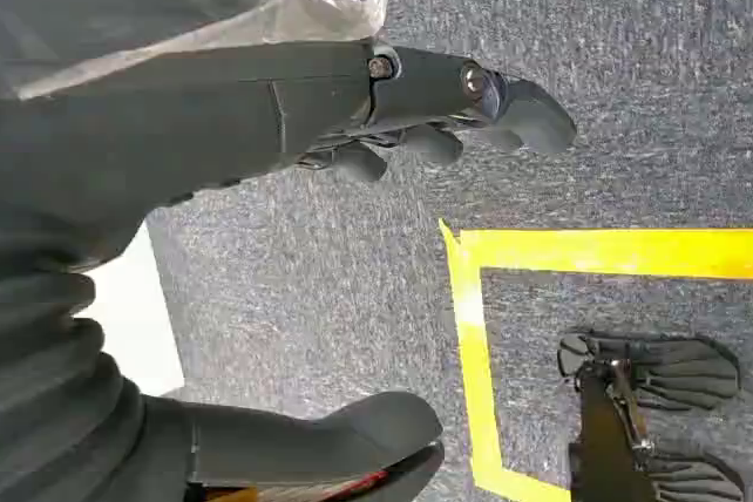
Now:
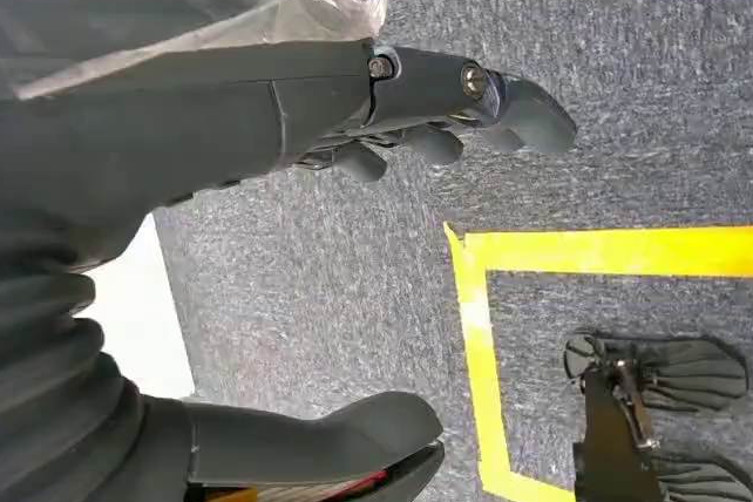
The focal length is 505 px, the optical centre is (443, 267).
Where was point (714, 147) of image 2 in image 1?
[712, 149]
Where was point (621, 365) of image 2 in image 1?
[614, 364]
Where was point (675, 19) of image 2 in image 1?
[674, 19]
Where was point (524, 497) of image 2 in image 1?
[516, 493]
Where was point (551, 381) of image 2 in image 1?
[545, 379]
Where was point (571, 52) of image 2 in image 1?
[570, 50]
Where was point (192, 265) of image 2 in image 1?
[183, 258]
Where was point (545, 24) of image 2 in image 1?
[545, 21]
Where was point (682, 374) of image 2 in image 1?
[674, 374]
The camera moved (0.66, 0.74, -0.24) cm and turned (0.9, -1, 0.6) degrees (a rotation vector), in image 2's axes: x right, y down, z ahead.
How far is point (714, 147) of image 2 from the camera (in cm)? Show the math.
Same point in image 1: (712, 149)
Lens distortion: small
With the camera's turn undone = (712, 149) rotated by (-0.9, 1, -0.6) degrees = (721, 153)
Shift in x = 721 - 714 = 7 px, too small to triangulate
Estimated depth ≈ 57.7 cm
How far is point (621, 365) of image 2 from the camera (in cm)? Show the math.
Same point in image 1: (614, 364)
Lens distortion: small
With the camera's turn undone = (614, 364) rotated by (-0.9, 1, -0.6) degrees = (625, 371)
Shift in y = 371 - 365 = 6 px, too small to triangulate
Estimated depth ≈ 66.3 cm
